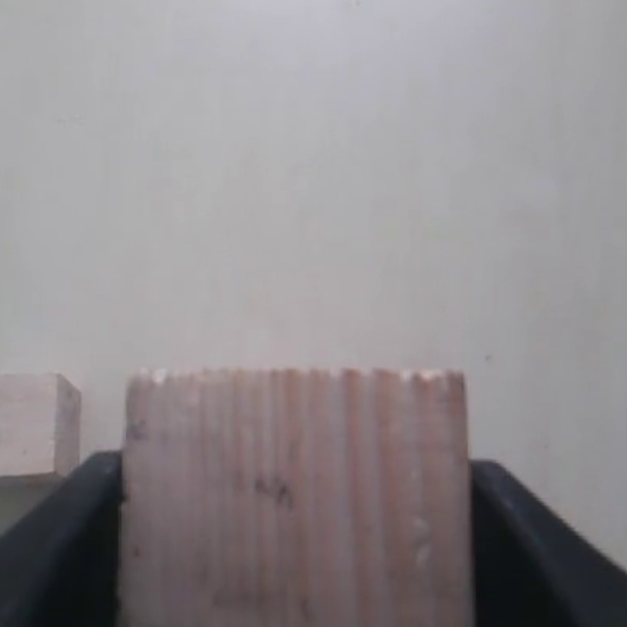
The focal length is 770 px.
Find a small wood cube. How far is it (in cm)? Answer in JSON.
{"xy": [16, 421], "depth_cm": 29.5}
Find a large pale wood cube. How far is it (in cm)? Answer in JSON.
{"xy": [295, 582], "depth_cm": 9.7}
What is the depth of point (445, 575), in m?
0.098
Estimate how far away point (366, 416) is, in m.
0.104
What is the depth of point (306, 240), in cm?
36.3
